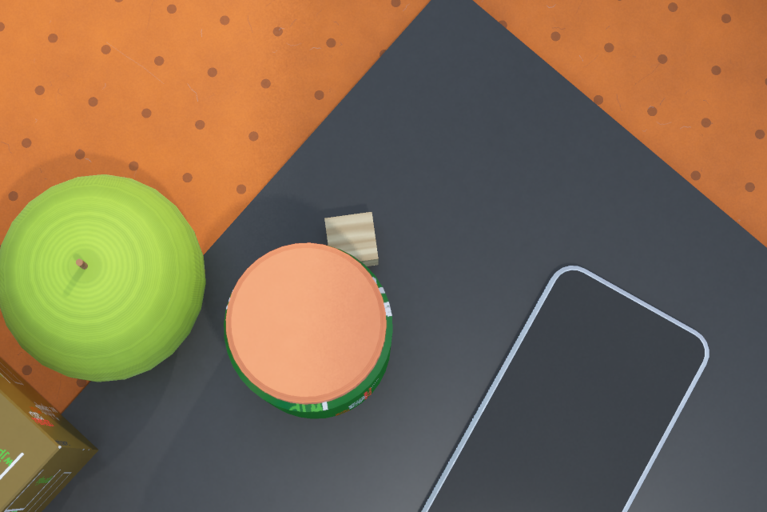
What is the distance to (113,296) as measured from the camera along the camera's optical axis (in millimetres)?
582

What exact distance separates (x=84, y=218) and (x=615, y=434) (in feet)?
0.735

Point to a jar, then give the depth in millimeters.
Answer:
(309,330), 552 millimeters

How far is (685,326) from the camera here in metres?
0.646

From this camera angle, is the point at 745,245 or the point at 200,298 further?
the point at 745,245

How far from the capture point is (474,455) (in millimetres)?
637

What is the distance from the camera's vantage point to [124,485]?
643 mm

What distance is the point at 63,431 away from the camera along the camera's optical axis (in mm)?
607

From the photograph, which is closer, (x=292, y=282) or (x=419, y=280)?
(x=292, y=282)

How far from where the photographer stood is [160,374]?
0.649 metres

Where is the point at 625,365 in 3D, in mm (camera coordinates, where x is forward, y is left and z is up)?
(642, -96, -44)

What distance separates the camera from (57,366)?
600 mm

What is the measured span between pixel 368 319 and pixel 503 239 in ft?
0.396

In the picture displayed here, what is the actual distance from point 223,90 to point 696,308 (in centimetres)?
21.4

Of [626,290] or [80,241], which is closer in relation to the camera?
[80,241]

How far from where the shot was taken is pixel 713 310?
65.4cm

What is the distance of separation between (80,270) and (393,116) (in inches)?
6.05

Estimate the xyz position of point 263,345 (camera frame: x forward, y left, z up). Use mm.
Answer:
(552, 41, -31)
